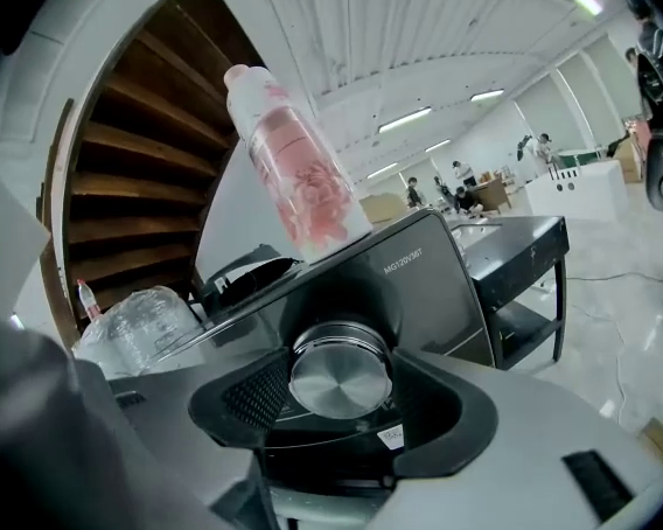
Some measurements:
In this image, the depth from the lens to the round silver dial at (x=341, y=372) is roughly 0.08 m.
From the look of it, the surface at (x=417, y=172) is 4.41 m from the camera.
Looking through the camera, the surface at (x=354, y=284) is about 0.12 m away.
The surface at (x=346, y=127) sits 2.65 m from the camera.
